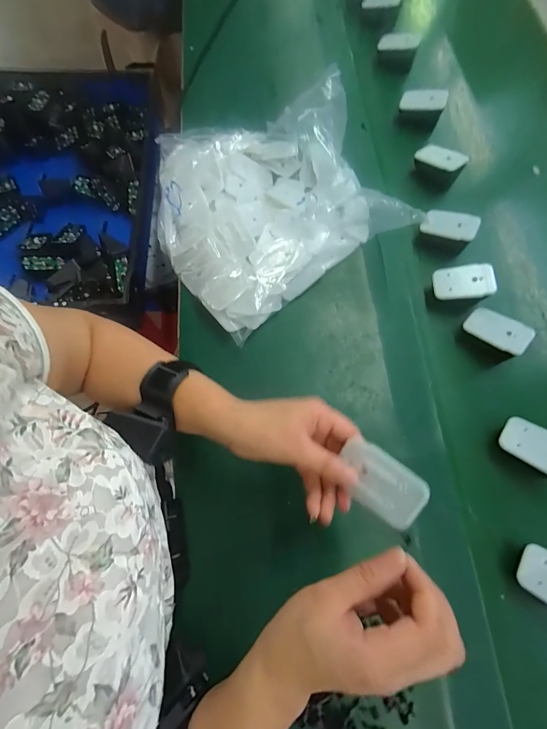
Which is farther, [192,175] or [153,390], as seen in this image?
[192,175]

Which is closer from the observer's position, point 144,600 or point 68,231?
point 144,600

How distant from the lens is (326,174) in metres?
0.428

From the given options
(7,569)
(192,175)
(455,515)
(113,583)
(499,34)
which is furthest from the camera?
(499,34)

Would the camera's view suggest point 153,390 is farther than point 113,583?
Yes

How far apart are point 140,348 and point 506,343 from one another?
0.405 meters

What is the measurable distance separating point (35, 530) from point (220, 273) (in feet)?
1.011

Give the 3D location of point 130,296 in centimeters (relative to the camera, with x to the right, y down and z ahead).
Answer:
(-21.9, -10.5, 52.0)

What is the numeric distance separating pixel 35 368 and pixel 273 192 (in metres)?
0.363

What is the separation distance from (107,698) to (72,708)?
1.5cm

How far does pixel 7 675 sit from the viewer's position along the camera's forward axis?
14.5 centimetres

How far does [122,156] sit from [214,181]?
402 mm

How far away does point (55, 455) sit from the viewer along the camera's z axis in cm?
19.4

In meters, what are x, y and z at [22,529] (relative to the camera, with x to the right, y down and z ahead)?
(-0.118, 0.077, 0.158)

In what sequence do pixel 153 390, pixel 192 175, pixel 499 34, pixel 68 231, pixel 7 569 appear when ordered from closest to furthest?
pixel 7 569 < pixel 153 390 < pixel 192 175 < pixel 68 231 < pixel 499 34

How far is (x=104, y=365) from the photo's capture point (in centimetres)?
32.5

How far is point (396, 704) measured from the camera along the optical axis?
0.302 meters

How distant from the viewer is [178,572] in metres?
0.316

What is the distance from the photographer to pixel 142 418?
0.968 ft

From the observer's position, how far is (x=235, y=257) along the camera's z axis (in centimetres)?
40.6

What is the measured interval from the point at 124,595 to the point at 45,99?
35.65 inches

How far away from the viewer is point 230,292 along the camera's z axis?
1.322ft

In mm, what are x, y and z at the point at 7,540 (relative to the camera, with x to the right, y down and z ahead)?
(-118, 78, 150)
